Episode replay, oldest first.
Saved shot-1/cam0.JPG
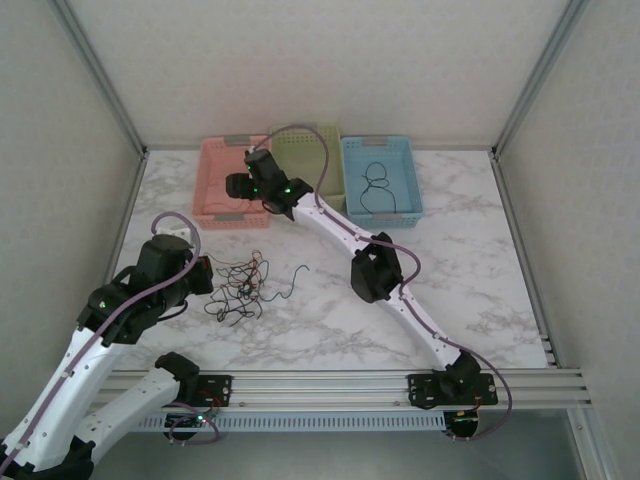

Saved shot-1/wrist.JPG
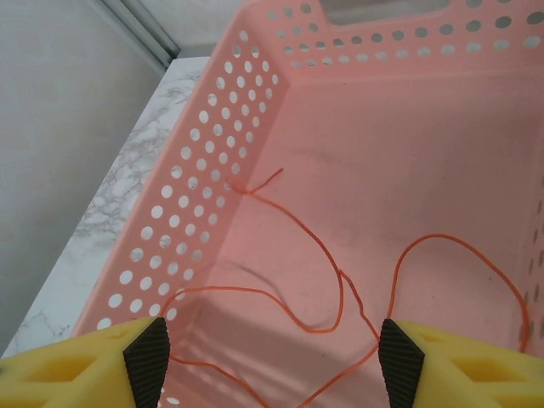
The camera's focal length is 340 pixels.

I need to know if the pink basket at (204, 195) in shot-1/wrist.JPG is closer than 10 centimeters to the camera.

No

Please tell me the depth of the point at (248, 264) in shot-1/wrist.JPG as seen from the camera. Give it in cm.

24.7 centimeters

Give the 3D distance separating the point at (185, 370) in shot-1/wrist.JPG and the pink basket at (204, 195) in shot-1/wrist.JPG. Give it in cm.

12.4 centimeters

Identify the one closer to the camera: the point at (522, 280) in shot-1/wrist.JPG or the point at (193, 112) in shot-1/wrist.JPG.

The point at (522, 280) in shot-1/wrist.JPG

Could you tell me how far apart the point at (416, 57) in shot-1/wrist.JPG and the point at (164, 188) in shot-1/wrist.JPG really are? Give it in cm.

19.1 centimeters

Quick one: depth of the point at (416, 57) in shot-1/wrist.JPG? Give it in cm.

22.5 centimeters

